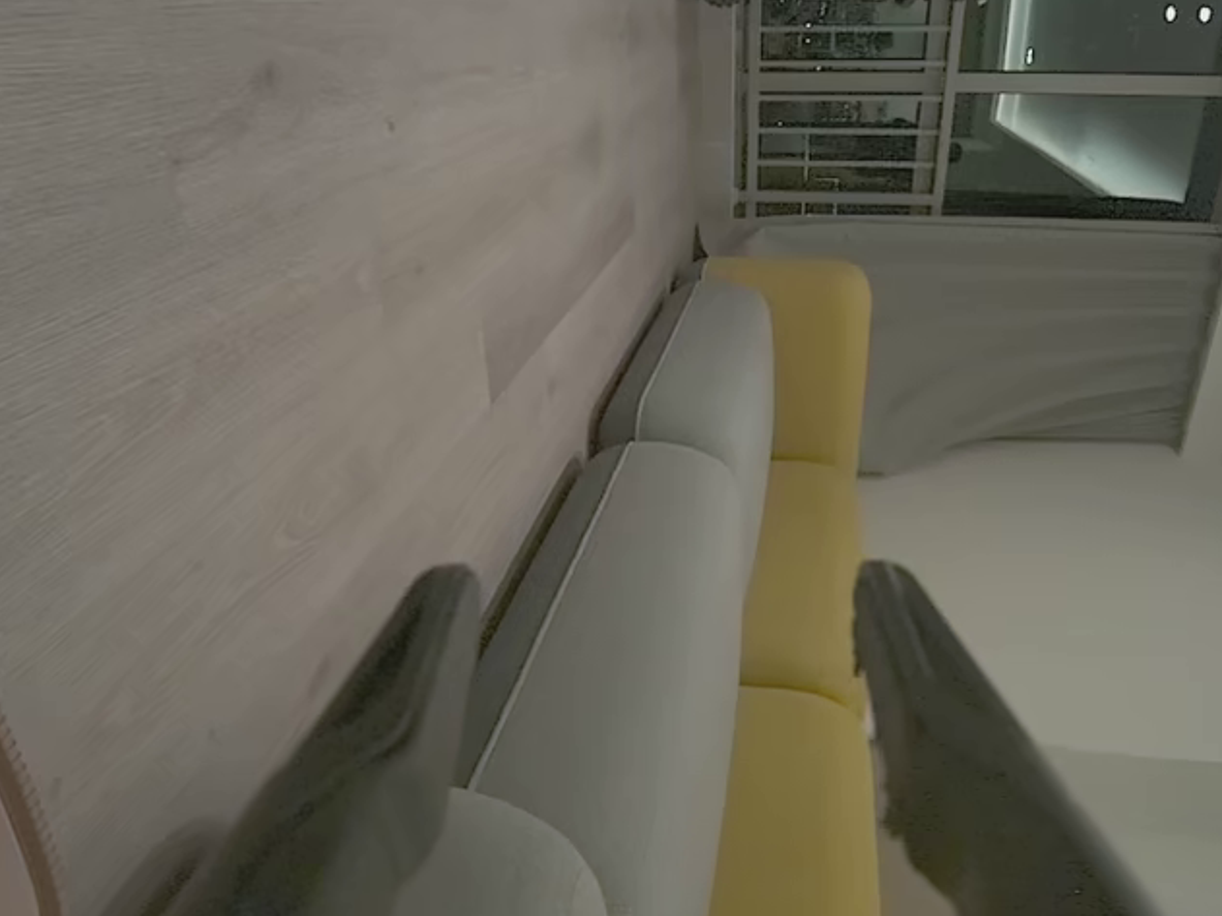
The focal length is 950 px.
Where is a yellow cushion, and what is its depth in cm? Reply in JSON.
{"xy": [812, 291], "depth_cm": 297.4}
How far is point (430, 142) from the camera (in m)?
1.159
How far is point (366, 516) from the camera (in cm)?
104.1
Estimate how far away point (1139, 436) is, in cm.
384.4
